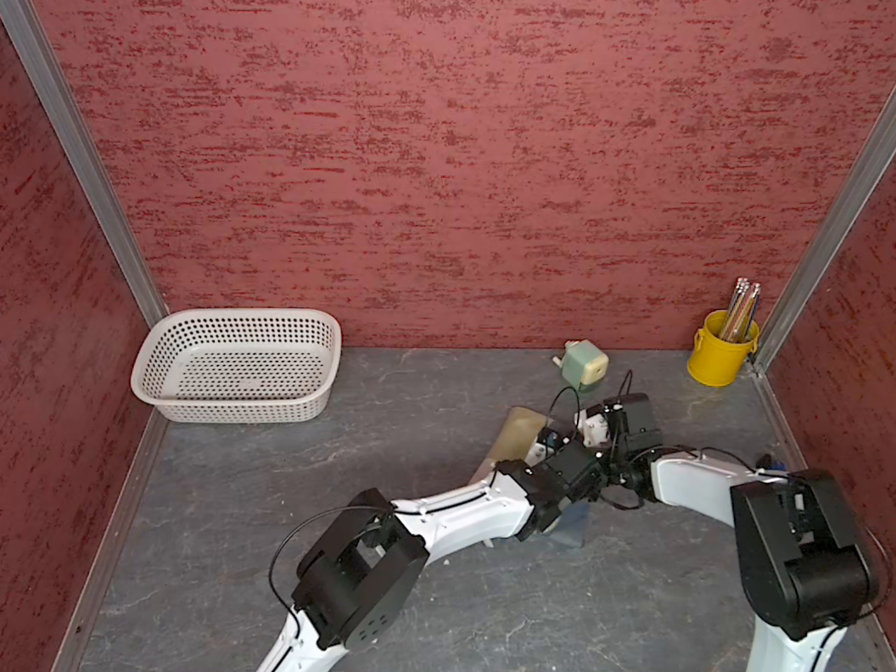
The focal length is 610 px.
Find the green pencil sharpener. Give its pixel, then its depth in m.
(582, 365), 1.126 m
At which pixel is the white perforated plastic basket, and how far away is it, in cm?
(269, 362), 121.1 cm
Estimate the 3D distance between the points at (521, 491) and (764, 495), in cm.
24.7
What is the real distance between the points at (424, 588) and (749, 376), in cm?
77.7
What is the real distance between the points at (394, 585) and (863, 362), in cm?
87.5
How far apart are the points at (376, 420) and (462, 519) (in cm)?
54.0
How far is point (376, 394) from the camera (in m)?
1.166
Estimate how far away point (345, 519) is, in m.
0.584
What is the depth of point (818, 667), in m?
0.573
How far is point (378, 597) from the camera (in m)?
0.549
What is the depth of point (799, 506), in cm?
58.8
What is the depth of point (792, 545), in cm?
53.8
